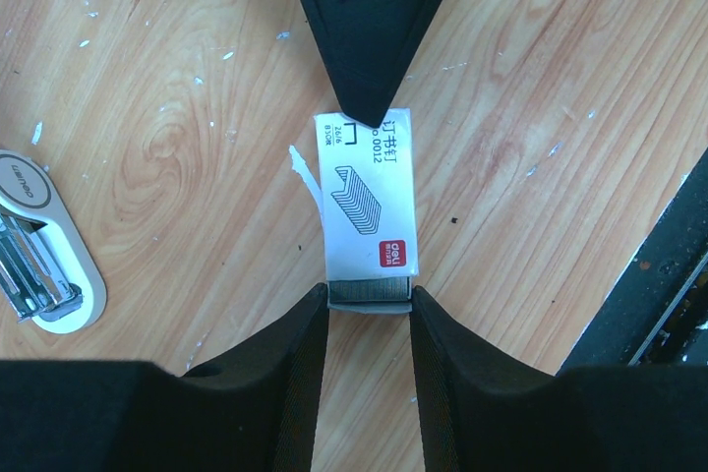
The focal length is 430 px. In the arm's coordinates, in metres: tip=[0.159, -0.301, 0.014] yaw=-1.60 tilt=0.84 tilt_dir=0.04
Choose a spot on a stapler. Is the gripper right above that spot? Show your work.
Stapler: pixel (11, 221)
Where the gripper would land: (368, 293)
Gap right in the picture ≈ -0.120 m
Gap up in the picture ≈ 0.024 m
Picture right, in the arm's axes = (cos(yaw), sin(yaw)) = (cos(-1.60), sin(-1.60)) = (-0.029, -1.000)
Picture up, in the arm's axes = (-sin(yaw), cos(yaw)) = (1.000, -0.029)
Move = gap right × picture right + gap up × picture up = -0.120 × (-0.029, -1.000) + 0.024 × (1.000, -0.029) = (0.027, 0.119) m
Target = tip + move = (0.159, -0.301) + (0.027, 0.119) = (0.186, -0.182) m
Length of the move = √(0.027² + 0.119²) = 0.122 m
Lined up (within 0.02 m)? 0.122 ≥ 0.02, so no
